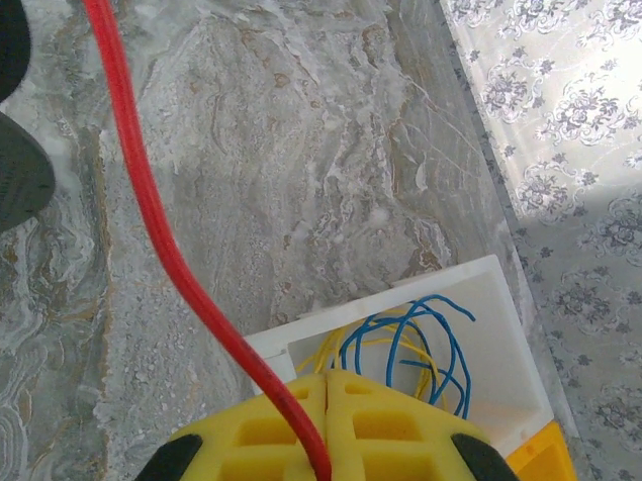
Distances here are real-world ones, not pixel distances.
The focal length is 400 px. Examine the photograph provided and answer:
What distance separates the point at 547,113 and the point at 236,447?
435 millimetres

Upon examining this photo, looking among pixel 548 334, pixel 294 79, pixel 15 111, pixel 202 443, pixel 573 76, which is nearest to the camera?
pixel 202 443

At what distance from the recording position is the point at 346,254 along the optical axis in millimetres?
318

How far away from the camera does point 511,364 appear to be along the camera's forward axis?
0.28 m

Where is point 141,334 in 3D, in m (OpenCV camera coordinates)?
(-0.109, 0.057, 0.237)

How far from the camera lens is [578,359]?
0.41m

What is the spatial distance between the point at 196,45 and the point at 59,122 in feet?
0.38

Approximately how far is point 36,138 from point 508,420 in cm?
35.1

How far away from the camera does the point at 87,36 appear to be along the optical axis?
26.5 centimetres

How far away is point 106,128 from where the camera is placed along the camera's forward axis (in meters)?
0.26

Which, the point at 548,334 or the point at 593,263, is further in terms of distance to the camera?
the point at 548,334

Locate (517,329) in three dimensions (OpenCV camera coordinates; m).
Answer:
(0.137, 0.062, 0.273)

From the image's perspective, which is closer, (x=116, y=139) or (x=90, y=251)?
(x=90, y=251)

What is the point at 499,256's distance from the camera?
403 millimetres

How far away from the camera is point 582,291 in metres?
0.39

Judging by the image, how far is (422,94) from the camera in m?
0.41

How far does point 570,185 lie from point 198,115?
13.74 inches

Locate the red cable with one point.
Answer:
(149,216)
